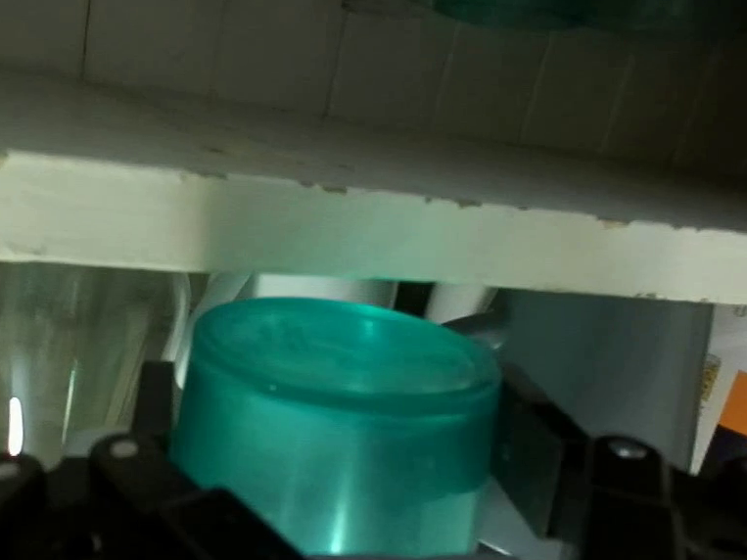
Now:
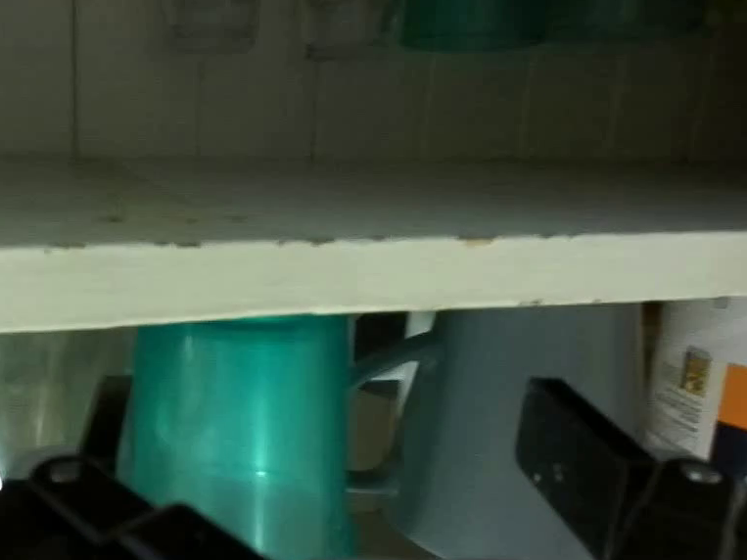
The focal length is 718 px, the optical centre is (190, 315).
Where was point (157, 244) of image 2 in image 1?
[301, 184]
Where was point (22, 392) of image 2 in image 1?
[55, 333]
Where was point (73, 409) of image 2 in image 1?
[110, 358]
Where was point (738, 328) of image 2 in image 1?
out of view
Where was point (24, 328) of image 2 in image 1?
[142, 265]
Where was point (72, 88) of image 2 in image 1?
[87, 3]
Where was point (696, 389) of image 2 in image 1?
[697, 392]
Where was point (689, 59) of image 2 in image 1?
[690, 66]
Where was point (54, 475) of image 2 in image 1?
on the gripper
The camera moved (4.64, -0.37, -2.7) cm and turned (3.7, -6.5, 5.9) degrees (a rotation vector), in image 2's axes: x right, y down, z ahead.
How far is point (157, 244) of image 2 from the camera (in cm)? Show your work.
In image 1: (301, 184)
Lens distortion: small
With the camera's turn undone = (301, 184) rotated by (-3.7, 6.5, -5.9) degrees = (373, 214)
Disparity in x = 373 − 157 = 216 px
Pixels from centre = 373 − 190 = 183 px
Depth = (focal length × move right − pixels from centre × move ahead) / disparity = (718 × 4.64 − 183 × (-2.7)) / 216 = (3331.52 − (-494.1)) / 216 = 3825.62 / 216 = 17.7 cm
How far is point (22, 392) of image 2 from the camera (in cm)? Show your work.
In image 1: (55, 333)
Lens distortion: small
With the camera's turn undone = (55, 333) rotated by (-3.7, 6.5, -5.9) degrees = (142, 388)
Disparity in x = 142 − 22 = 120 px
Pixels from centre = 142 − 190 = -48 px
Depth = (focal length × move right − pixels from centre × move ahead) / disparity = (718 × 4.64 − (-48) × (-2.7)) / 120 = (3331.52 − 129.6) / 120 = 3201.92 / 120 = 26.7 cm
